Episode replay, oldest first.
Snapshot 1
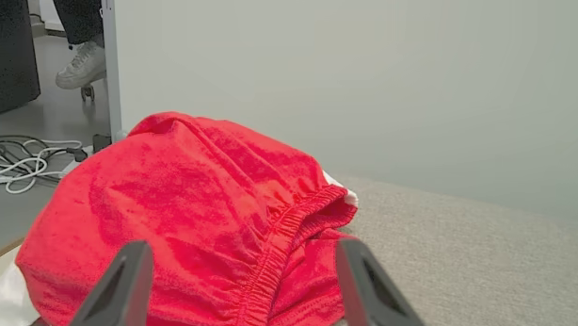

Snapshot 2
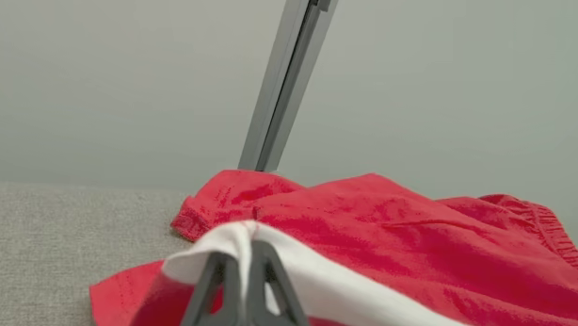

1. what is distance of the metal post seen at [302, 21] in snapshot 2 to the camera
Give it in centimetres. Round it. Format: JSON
{"value_cm": 61}
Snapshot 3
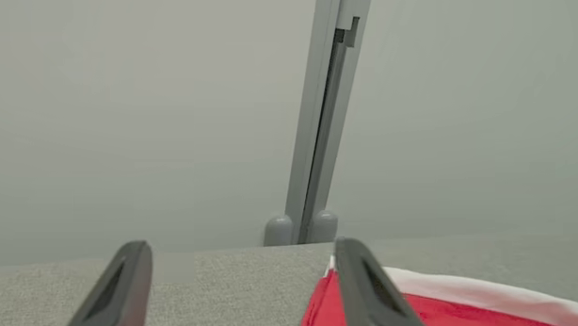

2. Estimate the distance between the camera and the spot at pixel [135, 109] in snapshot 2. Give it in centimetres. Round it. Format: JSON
{"value_cm": 57}
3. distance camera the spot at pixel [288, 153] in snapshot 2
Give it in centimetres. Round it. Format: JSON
{"value_cm": 70}
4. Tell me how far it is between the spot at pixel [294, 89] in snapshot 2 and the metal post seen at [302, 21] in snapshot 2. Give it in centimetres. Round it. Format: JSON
{"value_cm": 9}
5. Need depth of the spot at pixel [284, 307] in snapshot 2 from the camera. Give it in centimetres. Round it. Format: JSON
{"value_cm": 8}
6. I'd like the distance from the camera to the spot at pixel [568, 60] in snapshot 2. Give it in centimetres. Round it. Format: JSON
{"value_cm": 80}
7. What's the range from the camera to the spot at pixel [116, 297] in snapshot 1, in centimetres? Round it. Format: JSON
{"value_cm": 8}
